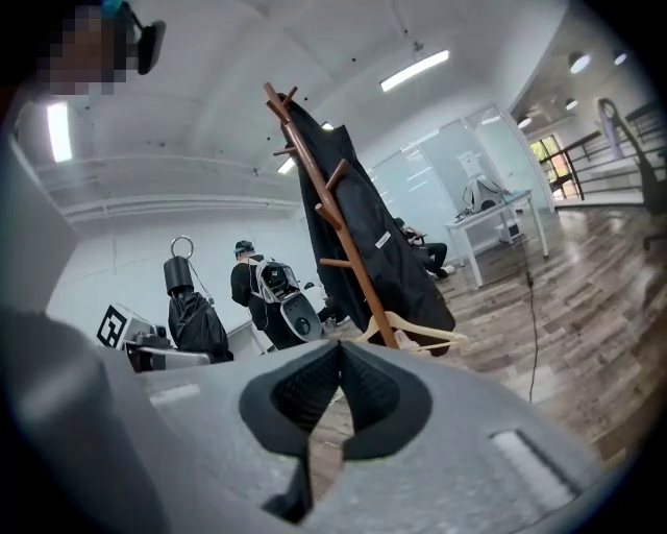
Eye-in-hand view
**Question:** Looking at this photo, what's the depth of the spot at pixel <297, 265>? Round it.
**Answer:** Approximately 155 inches.

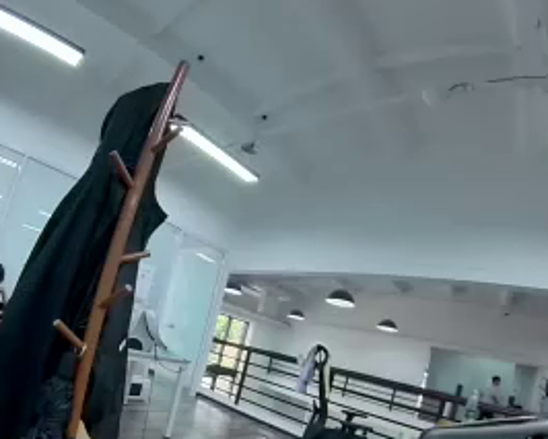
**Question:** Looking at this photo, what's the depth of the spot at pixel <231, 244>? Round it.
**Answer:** Approximately 209 inches.

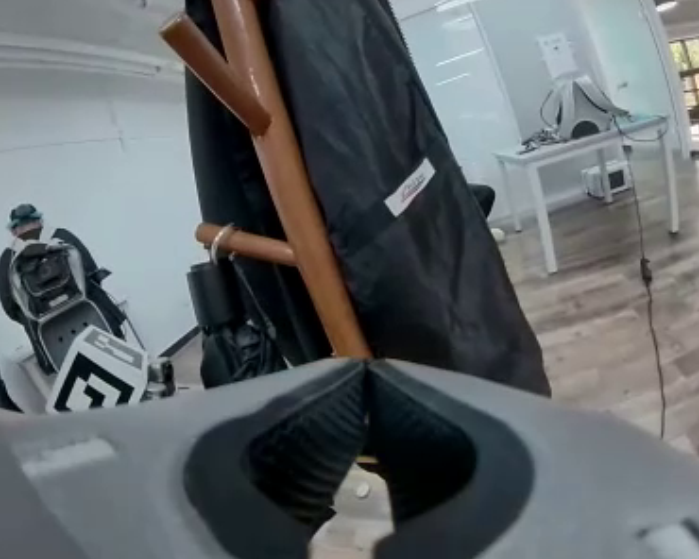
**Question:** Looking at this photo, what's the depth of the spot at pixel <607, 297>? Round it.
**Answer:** Approximately 48 inches.

